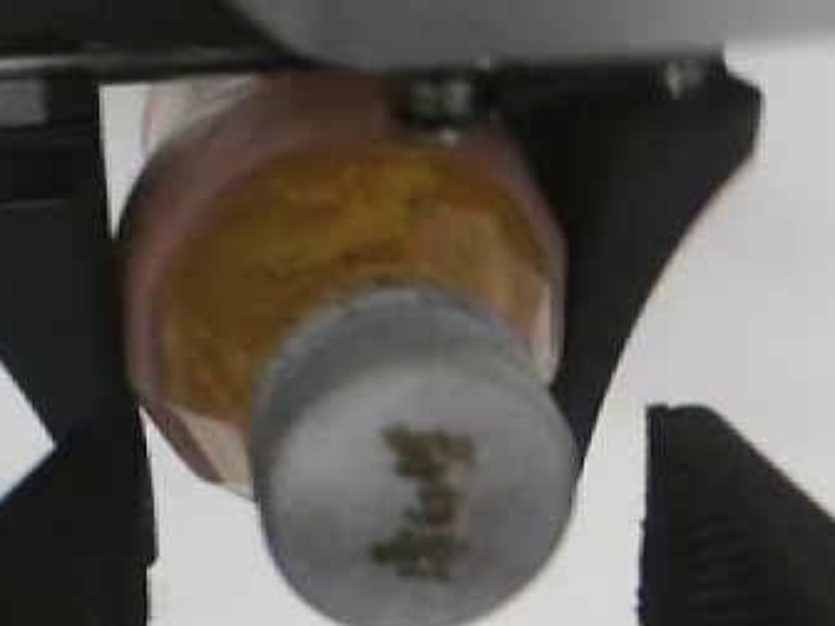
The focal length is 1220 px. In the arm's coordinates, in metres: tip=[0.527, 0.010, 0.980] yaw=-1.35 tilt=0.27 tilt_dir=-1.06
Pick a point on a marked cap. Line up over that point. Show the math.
Marked cap: pixel (413, 490)
Going straight down, the gripper lands at: (404, 507)
Gap right in the image ≈ -0.001 m
Gap up in the image ≈ 0.006 m
Image right, in the arm's axes = (cos(yaw), sin(yaw)) = (cos(-1.35), sin(-1.35)) = (0.219, -0.976)
Image up, in the arm's axes = (-sin(yaw), cos(yaw)) = (0.976, 0.219)
Move = gap right × image right + gap up × image up = -0.001 × (0.219, -0.976) + 0.006 × (0.976, 0.219) = (0.006, 0.002) m
Goal = tip + move = (0.527, 0.010) + (0.006, 0.002) = (0.533, 0.012) m
Length of the move = √(0.006² + 0.002²) = 0.006 m
Lined up to begin with (within 0.02 m)? 0.006 < 0.02, so yes
